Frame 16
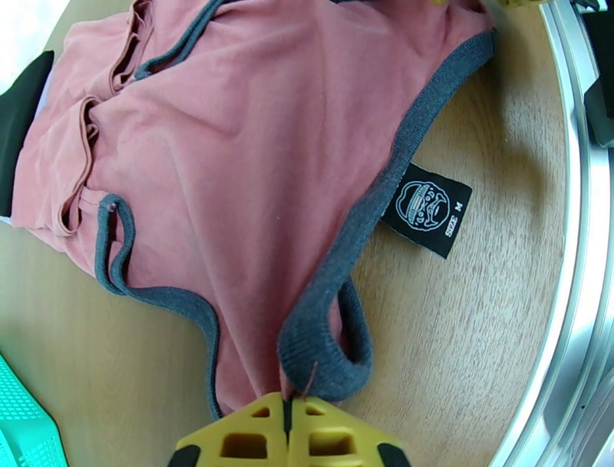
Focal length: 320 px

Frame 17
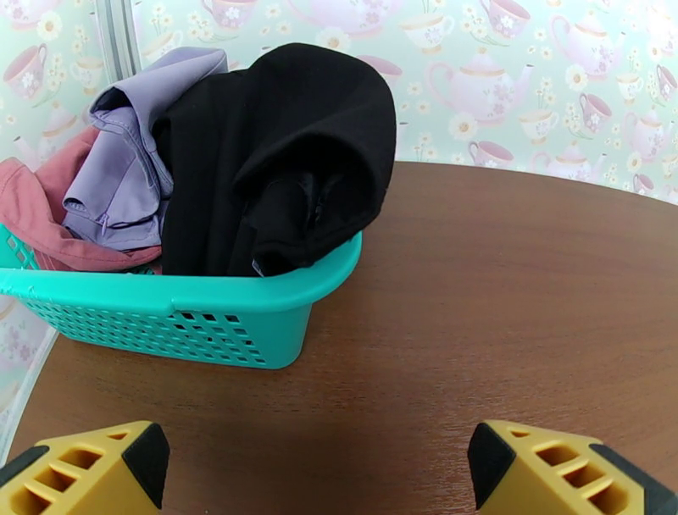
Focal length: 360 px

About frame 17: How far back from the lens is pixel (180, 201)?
0.190 metres
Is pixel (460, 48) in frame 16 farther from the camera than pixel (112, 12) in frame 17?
no
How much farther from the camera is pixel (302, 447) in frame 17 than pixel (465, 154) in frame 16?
0.023 metres
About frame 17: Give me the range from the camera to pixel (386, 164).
0.117 metres
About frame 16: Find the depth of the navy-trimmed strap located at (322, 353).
0.088 metres
